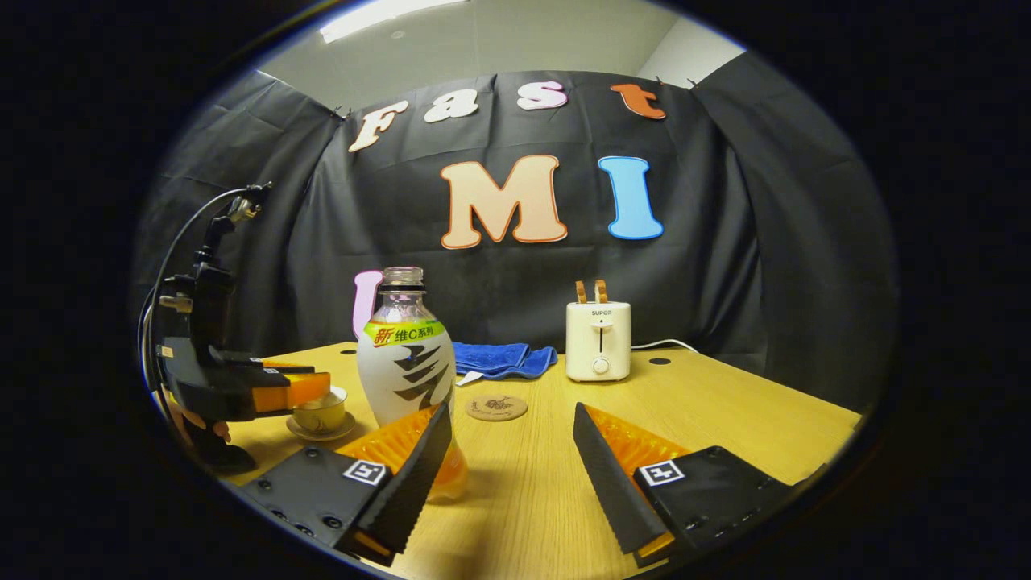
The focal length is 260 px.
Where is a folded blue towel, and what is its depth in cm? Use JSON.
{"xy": [503, 358], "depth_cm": 59.1}
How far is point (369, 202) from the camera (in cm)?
81.1
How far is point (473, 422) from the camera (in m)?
0.311
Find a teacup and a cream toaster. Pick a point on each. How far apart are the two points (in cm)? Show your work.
Teacup: at (320, 412), depth ≈ 18.5 cm
Cream toaster: at (597, 341), depth ≈ 44.3 cm
Offset in the image plane ≈ 35.5 cm
Depth offset = 44.3 - 18.5 = 25.8 cm
Distance = √(offset in the image plane² + depth offset²) = √(35.5² + 25.8²) = 43.9 cm
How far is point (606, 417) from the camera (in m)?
0.120
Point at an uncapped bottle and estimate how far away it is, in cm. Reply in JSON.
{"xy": [405, 362], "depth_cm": 14.0}
